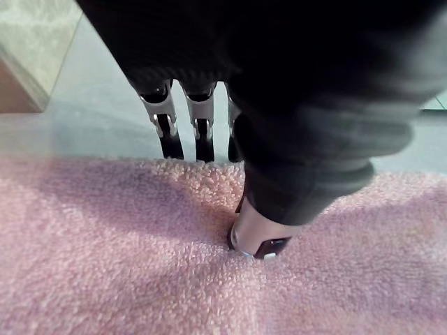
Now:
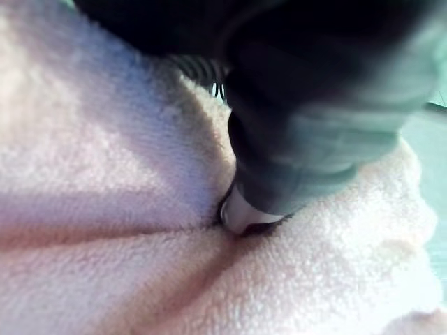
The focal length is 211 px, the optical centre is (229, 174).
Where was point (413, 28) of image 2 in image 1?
on the gripper
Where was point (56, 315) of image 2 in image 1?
out of view
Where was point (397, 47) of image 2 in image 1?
on the gripper
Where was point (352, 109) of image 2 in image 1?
on the gripper
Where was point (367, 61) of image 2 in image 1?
on the gripper
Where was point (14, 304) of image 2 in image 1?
out of view
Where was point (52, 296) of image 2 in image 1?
out of view
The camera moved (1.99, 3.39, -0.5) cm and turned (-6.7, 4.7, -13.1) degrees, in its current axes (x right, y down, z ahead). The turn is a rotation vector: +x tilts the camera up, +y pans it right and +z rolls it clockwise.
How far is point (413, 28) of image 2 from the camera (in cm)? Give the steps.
Same point in image 1: it moves with the camera, so can't triangulate
Depth by eye: about 4.4 cm
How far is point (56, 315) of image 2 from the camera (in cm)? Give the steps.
Same point in image 1: out of view, so can't triangulate
Depth by eye: about 9.0 cm
